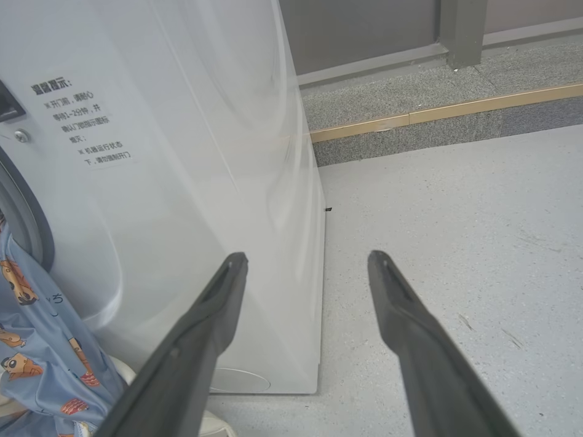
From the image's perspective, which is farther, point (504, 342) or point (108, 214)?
point (504, 342)

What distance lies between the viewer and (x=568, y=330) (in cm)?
43.9

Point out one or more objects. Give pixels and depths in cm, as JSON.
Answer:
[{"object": "clothes", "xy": [33, 340], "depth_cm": 31.4}, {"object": "wood-coloured strip", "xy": [468, 107], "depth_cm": 79.4}]

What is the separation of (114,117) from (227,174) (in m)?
0.09

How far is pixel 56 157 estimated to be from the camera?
0.21m

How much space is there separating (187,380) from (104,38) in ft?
0.51

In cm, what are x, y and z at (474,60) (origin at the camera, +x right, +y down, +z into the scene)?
(58.2, -50.5, 92.3)

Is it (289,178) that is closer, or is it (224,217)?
(224,217)

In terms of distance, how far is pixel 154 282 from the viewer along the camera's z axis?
0.887 ft

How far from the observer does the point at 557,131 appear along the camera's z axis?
2.583 feet

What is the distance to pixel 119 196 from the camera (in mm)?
205

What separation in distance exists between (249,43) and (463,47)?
878mm

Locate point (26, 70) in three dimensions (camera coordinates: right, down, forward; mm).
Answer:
(-134, -75, 153)

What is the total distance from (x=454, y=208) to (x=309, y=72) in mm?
722

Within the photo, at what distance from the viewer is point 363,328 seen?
53.5 cm

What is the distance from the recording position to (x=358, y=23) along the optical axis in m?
0.98

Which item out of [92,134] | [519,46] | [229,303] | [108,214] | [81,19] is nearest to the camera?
[229,303]

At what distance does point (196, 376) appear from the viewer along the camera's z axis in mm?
70
